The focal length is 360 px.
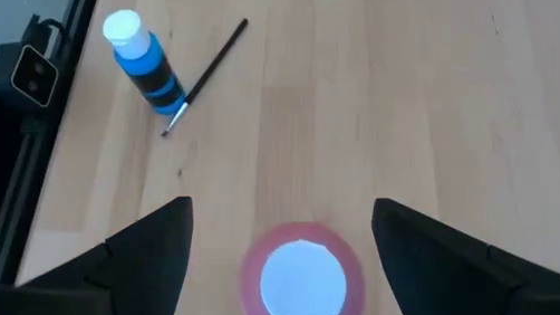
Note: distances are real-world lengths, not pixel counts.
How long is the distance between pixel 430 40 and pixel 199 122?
221 mm

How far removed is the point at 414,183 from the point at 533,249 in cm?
9.0

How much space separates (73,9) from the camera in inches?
14.37

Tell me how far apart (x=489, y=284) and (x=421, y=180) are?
239 millimetres

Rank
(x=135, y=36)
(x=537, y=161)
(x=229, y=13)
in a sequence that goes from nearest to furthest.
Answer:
1. (x=135, y=36)
2. (x=537, y=161)
3. (x=229, y=13)

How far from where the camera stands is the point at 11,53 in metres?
0.284

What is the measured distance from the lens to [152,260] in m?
0.072

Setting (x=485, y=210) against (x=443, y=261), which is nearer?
(x=443, y=261)

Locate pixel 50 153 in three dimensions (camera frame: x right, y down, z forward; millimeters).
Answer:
(-212, -4, 317)

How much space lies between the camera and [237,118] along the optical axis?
316mm

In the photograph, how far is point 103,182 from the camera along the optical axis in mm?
301

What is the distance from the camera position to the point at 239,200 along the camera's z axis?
29.1 centimetres

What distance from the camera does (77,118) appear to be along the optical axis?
32.4cm

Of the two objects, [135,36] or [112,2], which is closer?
[135,36]

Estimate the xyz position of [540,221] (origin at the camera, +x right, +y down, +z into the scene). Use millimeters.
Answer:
(189, 47, 278)

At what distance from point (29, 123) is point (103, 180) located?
9.5 cm

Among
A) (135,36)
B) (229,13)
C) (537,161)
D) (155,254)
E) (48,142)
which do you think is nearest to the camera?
(155,254)

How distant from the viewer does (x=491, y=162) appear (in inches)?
11.61

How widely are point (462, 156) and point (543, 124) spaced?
0.236 feet

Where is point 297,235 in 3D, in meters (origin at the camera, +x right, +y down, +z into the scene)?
(0.006, 0.030, 0.143)

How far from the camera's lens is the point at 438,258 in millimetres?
78

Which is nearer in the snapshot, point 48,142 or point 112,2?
point 48,142

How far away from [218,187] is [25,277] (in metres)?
0.171
